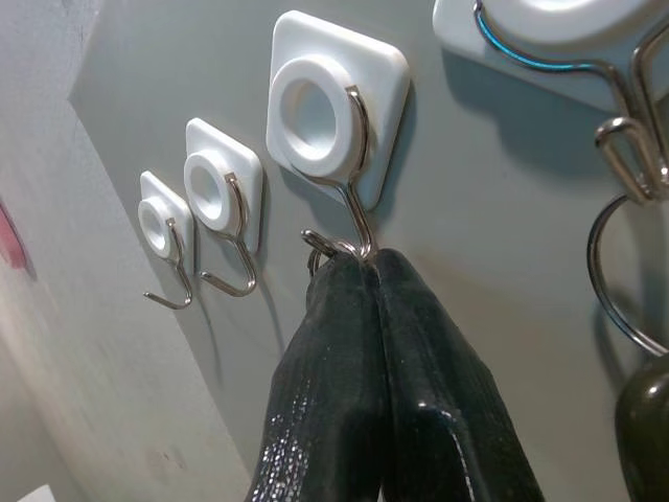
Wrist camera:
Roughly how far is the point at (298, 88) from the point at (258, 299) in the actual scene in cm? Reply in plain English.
The point at (258, 299) lies at a distance from the point at (298, 88) of about 9.8 cm.
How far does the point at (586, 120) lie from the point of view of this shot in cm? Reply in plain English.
From the viewpoint of this photo, the point at (586, 120) is 7.4 cm away.
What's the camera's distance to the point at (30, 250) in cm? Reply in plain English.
Seen from the camera, the point at (30, 250) lies at a depth of 52.4 cm.
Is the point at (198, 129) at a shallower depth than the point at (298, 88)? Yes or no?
No.
